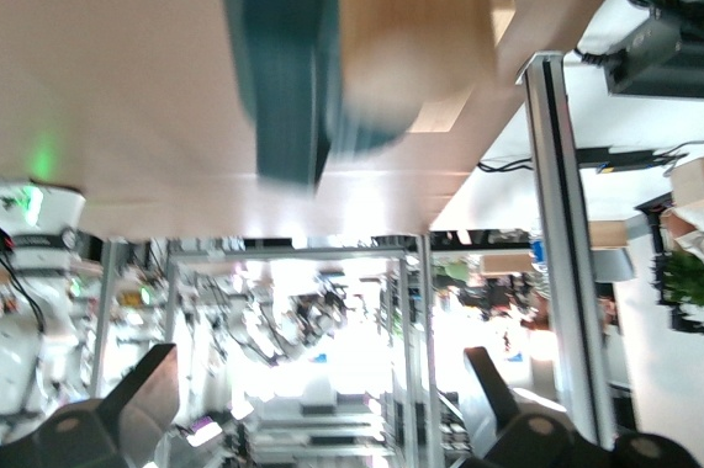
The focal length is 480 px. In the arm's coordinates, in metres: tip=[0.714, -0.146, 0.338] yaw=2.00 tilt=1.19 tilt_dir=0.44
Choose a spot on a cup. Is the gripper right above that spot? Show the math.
Cup: at (278, 40)
Where the gripper would land: (312, 64)
Error right in the image ≈ -0.014 m
Error up in the image ≈ 0.004 m
Image right, in the arm's axes = (cos(yaw), sin(yaw)) = (cos(2.00), sin(2.00)) = (-0.416, 0.909)
Image up, in the arm's axes = (-sin(yaw), cos(yaw)) = (-0.909, -0.416)
Move = error right · image right + error up · image up = -0.014 · (-0.416, 0.909) + 0.004 · (-0.909, -0.416) = (0.002, -0.014) m
New position = tip + move = (0.714, -0.146) + (0.002, -0.014) = (0.716, -0.160) m
Distance to move = √(0.002² + (-0.014)²) = 0.014 m
Lined up (within 0.02 m)? 0.014 < 0.02, so yes
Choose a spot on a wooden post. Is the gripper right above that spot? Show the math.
Wooden post: at (414, 3)
Where the gripper would land: (312, 64)
Error right in the image ≈ 0.028 m
Error up in the image ≈ 0.090 m
Image right, in the arm's axes = (cos(yaw), sin(yaw)) = (cos(2.00), sin(2.00)) = (-0.416, 0.909)
Image up, in the arm's axes = (-sin(yaw), cos(yaw)) = (-0.909, -0.416)
Move = error right · image right + error up · image up = 0.028 · (-0.416, 0.909) + 0.090 · (-0.909, -0.416) = (-0.093, -0.012) m
New position = tip + move = (0.714, -0.146) + (-0.093, -0.012) = (0.621, -0.158) m
Distance to move = √((-0.093)² + (-0.012)²) = 0.094 m
Lined up (within 0.02 m)? 0.094 ≥ 0.02, so no
